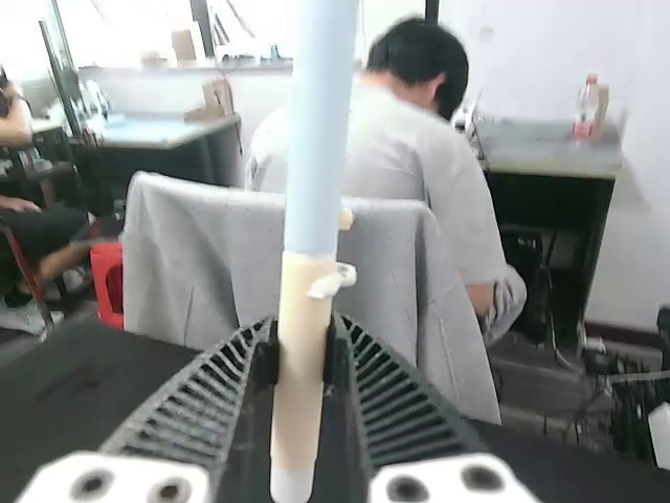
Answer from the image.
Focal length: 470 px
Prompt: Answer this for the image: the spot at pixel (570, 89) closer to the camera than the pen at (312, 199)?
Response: No

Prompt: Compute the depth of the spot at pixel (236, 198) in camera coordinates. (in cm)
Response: The spot at pixel (236, 198) sits about 63.9 centimeters away.

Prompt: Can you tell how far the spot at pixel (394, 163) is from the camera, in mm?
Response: 633 millimeters.

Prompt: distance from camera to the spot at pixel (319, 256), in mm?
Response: The camera is 117 millimeters from the spot at pixel (319, 256).

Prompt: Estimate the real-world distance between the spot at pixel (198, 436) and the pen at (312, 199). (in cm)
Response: Looks like 5.6 centimeters.

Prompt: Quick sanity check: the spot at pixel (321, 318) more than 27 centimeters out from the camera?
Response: No

